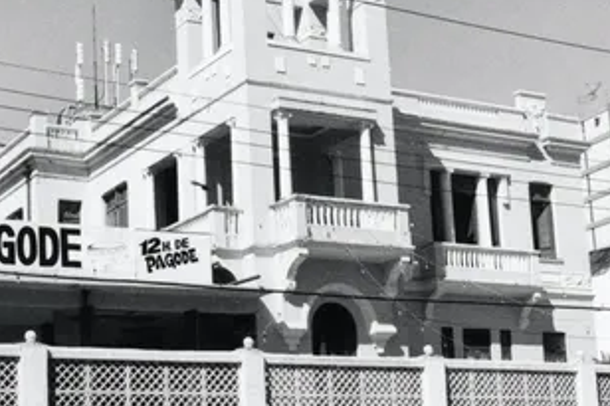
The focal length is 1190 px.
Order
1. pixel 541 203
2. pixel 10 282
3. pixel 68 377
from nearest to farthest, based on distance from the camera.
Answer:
1. pixel 68 377
2. pixel 10 282
3. pixel 541 203

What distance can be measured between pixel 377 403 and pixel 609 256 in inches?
1622

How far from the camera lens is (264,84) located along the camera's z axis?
86.2 feet

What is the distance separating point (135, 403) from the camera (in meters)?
15.2

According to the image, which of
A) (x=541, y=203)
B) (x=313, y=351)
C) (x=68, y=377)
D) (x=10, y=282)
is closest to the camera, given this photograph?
(x=68, y=377)

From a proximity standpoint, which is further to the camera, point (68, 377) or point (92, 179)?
point (92, 179)

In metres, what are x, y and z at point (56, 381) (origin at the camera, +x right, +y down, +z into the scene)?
(-3.14, 2.25, 14.73)

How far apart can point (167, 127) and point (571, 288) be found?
11.3 m

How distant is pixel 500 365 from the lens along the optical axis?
61.4 ft

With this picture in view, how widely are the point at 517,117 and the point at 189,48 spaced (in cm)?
923

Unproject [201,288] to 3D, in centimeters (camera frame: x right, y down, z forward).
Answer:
(-211, 172, 2390)

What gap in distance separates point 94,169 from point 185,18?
609 centimetres

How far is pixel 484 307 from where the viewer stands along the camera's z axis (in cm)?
2934

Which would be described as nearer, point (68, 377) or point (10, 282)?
point (68, 377)

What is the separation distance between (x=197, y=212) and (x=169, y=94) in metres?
3.83

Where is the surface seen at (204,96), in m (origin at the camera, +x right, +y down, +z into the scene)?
(-2.31, -2.47, 27.47)

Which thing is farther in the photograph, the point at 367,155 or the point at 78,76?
the point at 78,76

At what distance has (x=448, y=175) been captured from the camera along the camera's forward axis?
99.0 feet

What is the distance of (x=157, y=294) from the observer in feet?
78.2

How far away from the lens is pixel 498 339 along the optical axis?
2950cm

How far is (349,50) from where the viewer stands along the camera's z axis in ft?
93.2

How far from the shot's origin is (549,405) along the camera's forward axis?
19289 mm

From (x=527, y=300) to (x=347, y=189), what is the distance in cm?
563
